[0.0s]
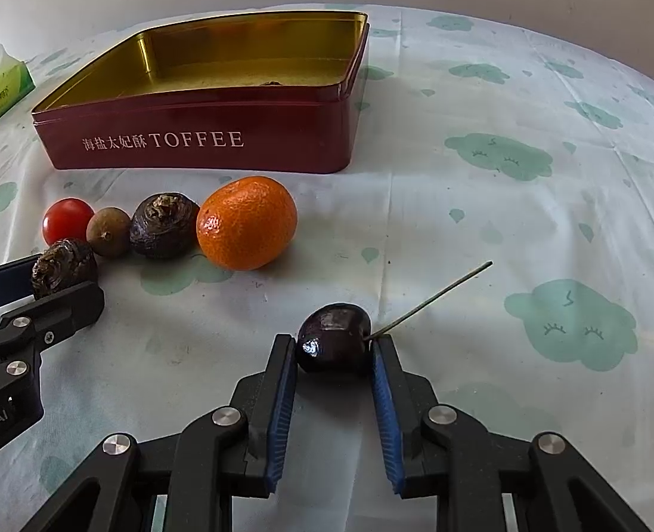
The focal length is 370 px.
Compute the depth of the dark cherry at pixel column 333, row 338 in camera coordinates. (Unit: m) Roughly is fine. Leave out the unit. 0.11
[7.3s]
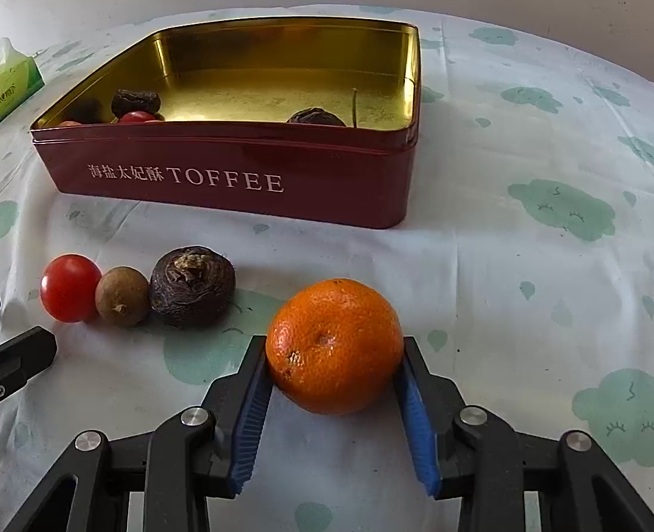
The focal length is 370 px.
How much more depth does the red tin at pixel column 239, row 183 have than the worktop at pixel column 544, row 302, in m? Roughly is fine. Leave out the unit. 0.02
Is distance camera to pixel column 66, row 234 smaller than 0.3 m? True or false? true
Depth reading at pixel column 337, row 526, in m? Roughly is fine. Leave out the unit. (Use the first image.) 0.09
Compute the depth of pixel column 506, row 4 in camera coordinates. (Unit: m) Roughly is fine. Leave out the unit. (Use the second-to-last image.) 0.47
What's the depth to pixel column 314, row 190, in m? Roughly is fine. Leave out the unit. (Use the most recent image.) 0.16
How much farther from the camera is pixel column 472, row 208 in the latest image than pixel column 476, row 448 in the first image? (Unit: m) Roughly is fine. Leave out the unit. 0.11
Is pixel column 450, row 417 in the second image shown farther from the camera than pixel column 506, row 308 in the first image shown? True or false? false
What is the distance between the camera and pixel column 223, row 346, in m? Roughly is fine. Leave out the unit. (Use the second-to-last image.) 0.13
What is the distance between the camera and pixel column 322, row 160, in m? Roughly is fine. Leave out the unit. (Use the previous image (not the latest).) 0.19
